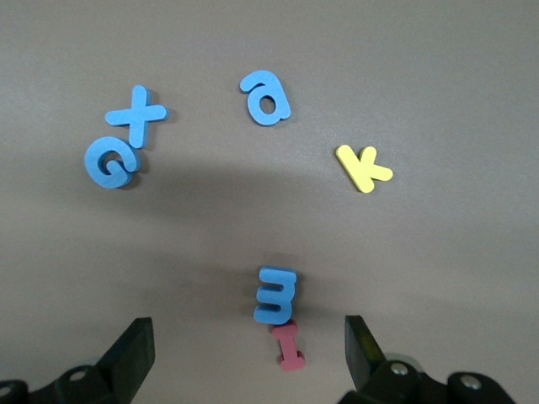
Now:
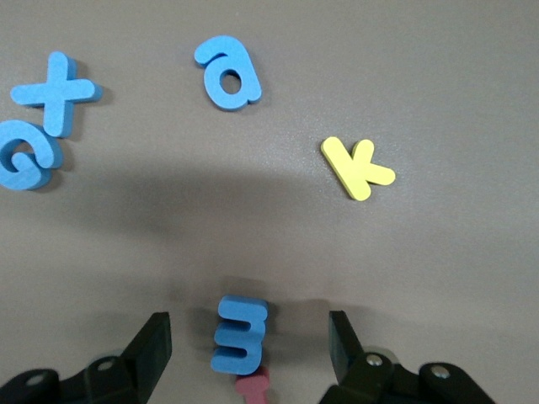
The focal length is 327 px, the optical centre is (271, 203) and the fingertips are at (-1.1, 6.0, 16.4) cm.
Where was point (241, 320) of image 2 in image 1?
[276, 284]
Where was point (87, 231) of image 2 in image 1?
[159, 218]
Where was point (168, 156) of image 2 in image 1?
[219, 161]
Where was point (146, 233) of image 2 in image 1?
[204, 219]
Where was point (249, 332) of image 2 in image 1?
[283, 292]
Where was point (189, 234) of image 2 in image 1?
[236, 219]
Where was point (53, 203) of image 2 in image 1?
[134, 197]
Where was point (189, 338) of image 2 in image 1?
[237, 297]
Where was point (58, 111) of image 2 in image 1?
[139, 129]
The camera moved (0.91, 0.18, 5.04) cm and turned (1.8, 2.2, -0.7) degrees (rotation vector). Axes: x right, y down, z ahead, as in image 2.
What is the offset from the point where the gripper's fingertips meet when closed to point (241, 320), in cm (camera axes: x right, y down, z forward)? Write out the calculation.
Match in image 1: (276, 284)
Lens distortion: small
Without the rotation = (276, 284) rotated by (-1.8, -2.2, 0.7) degrees = (262, 295)
Parallax in y = 295 - 320 = -25 px
Pixels from centre = 295 - 203 = 92 px
Depth = (focal length * move down - pixels from centre * move ahead) / parallax = (327 * 0.18 - 92 * 5.04) / (-25) = (58.86 - 463.68) / (-25) = -404.82 / (-25) = 16.2 cm
Right of the camera = (x - centre x) * depth / focal length = (241 - 271) * 16.2 / 327 = -1.5 cm
Down from the camera = (y - centre y) * depth / focal length = (320 - 203) * 16.2 / 327 = 5.8 cm
Offset = (right, down, depth) - fingertips = (-1.5, 5.8, 16.2) - (-1.1, 6.0, 16.4) = (-0.4, -0.2, -0.2) cm
If I closed now, would that point be between the fingertips? yes
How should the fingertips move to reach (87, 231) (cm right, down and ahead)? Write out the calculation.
Match in image 1: (159, 218)
Lens distortion: small
Without the rotation = (159, 218) rotated by (-1.8, -2.2, 0.7) degrees = (144, 227)
Parallax in x = 144 - 87 = 57 px
Pixels from centre = 144 - 271 = -127 px
Depth = (focal length * move right - pixels from centre * move ahead) / parallax = (327 * 0.91 - (-127) * 5.04) / 57 = (297.57 - (-640.08)) / 57 = 937.65 / 57 = 16.4 cm
Right of the camera = (x - centre x) * depth / focal length = (87 - 271) * 16.4 / 327 = -9.2 cm
Down from the camera = (y - centre y) * depth / focal length = (231 - 203) * 16.4 / 327 = 1.4 cm
Offset = (right, down, depth) - fingertips = (-9.2, 1.4, 16.4) - (-1.1, 6.0, 16.4) = (-8.1, -4.6, 0.0) cm
If I closed now, would that point be between the fingertips? no
